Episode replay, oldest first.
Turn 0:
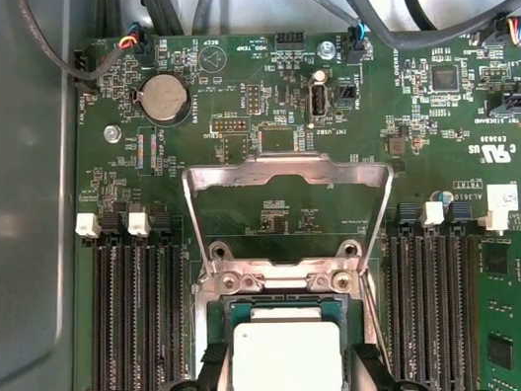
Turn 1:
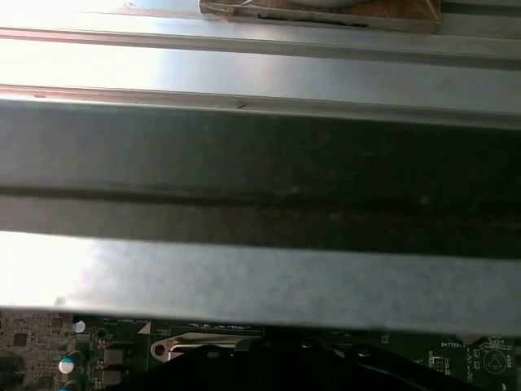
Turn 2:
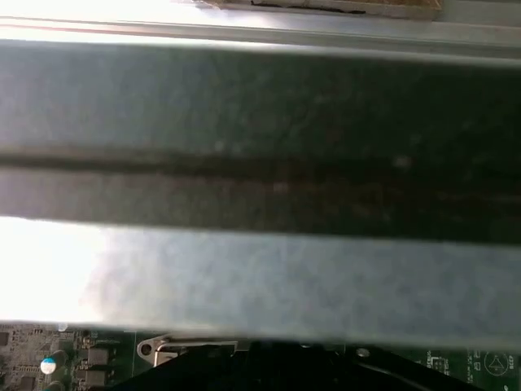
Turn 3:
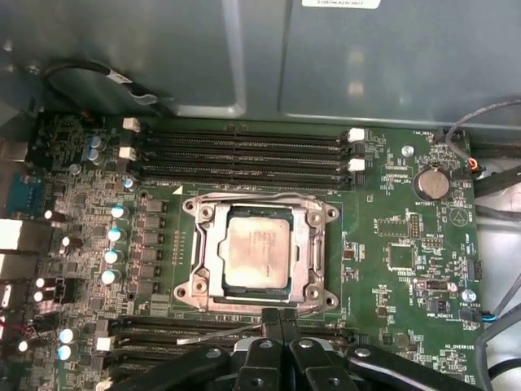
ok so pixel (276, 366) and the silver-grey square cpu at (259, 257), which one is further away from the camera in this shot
the silver-grey square cpu at (259, 257)

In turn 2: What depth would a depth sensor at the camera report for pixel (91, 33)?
8.1 inches

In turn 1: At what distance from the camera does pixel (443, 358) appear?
6.7 inches

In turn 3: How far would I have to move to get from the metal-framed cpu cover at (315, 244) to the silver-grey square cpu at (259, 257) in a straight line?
1.4 inches

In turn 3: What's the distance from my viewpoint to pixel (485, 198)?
9.1 inches

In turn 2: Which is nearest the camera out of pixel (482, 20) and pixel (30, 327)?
pixel (30, 327)

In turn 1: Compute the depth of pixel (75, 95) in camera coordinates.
8.3 inches

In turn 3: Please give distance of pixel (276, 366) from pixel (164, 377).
1.2 inches

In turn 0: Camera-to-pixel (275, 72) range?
6.8 inches

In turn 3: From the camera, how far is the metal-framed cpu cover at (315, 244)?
8.0 inches

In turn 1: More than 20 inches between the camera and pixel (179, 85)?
no

